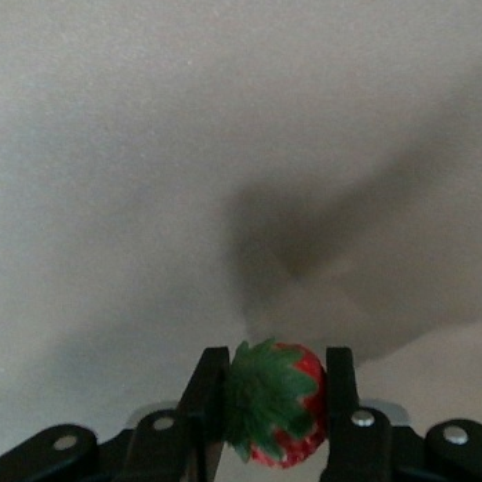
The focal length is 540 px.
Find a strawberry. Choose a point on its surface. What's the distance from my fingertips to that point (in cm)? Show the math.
Where the fingertips would meet: at (277, 373), depth ≈ 16.4 cm
Strawberry: at (275, 402), depth ≈ 13.5 cm
Ahead = object depth - fingertip depth = 13.5 - 16.4 = -2.9 cm
Right of the fingertips ≈ 0.1 cm
Down from the fingertips ≈ -0.3 cm
Straight-line distance = √(ahead² + right² + down²) = √((-2.9)² + 0.1² + (-0.3)²) = 2.9 cm
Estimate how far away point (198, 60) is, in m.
0.139
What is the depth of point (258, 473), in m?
0.186
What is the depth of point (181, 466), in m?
0.097
